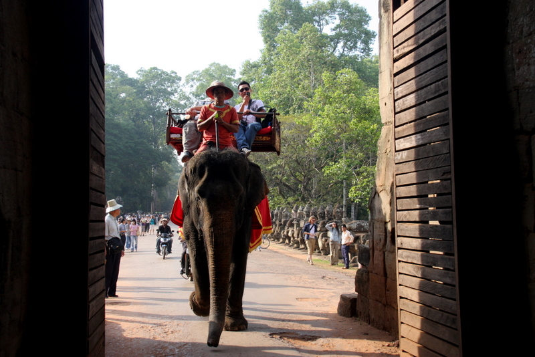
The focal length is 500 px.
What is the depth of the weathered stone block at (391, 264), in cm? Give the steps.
Edges: (393, 249), (395, 280)
Real size ≈ 41.3 cm
Size in the image = √((395 − 393)² + (280 − 249)²) = 31 px
Distance = focal length × real size ÷ size in the image = 500 × 41.3 ÷ 31 = 666.1 cm
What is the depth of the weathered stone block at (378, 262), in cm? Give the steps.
Edges: (370, 248), (385, 276)
Real size ≈ 44.7 cm
Size in the image = √((385 − 370)² + (276 − 248)²) = 32 px
Distance = focal length × real size ÷ size in the image = 500 × 44.7 ÷ 32 = 698.4 cm
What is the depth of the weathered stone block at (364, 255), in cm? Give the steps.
Edges: (364, 244), (364, 266)
Real size ≈ 34.7 cm
Size in the image = 266 − 244 = 22 px
Distance = focal length × real size ÷ size in the image = 500 × 34.7 ÷ 22 = 788.6 cm
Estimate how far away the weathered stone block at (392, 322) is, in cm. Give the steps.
Edges: (391, 307), (391, 334)
Real size ≈ 35.2 cm
Size in the image = 334 − 307 = 27 px
Distance = focal length × real size ÷ size in the image = 500 × 35.2 ÷ 27 = 651.9 cm
